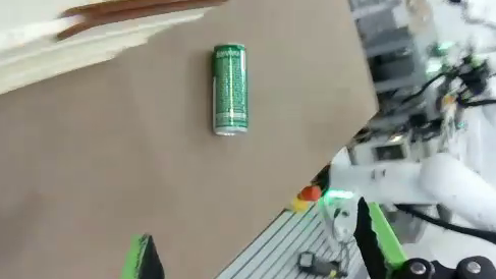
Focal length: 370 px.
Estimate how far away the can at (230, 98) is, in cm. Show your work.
Actual size ≈ 13.3 cm
Opposite edges: (230, 44), (230, 134)
Apparent size = 134 - 44 = 90 px
Distance = focal length · actual size / apparent size = 370 · 13.3 / 90 = 54.7 cm
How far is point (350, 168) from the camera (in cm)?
100.5
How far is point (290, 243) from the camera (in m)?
0.875
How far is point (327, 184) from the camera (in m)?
0.983
